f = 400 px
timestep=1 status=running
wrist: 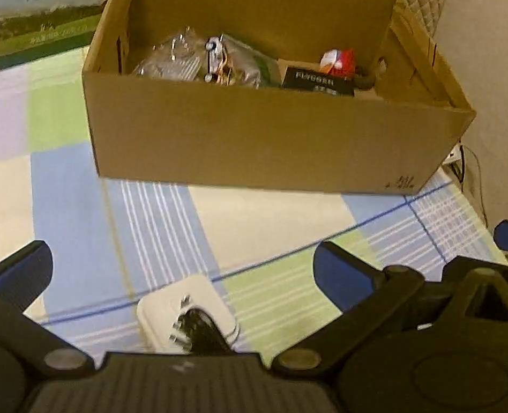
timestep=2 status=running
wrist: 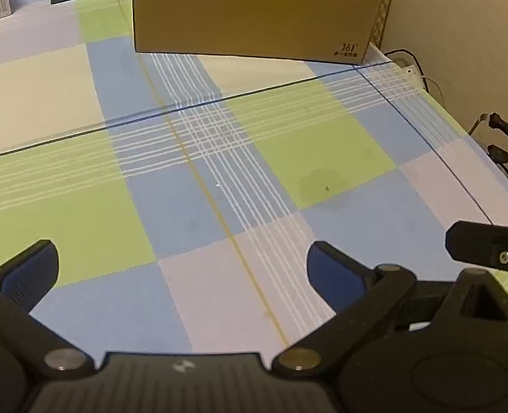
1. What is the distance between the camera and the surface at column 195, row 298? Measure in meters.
0.322
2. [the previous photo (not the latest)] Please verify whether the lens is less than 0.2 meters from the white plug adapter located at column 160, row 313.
no
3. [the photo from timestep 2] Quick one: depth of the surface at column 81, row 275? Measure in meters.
0.312
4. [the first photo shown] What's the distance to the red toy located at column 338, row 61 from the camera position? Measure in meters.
0.450
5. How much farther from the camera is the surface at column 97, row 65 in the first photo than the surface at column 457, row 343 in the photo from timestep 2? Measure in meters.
0.199
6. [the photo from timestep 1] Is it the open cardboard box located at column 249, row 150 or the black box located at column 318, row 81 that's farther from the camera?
black box
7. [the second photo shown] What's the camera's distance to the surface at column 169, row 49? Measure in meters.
0.494
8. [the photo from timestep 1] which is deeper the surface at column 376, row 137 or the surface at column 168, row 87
surface at column 376, row 137
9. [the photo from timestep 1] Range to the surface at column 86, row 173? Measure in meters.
0.348
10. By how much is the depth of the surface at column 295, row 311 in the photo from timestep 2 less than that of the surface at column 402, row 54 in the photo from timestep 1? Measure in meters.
0.095
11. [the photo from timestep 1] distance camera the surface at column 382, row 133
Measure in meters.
0.320
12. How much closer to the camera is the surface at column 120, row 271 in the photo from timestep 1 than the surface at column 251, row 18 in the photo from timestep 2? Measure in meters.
0.161
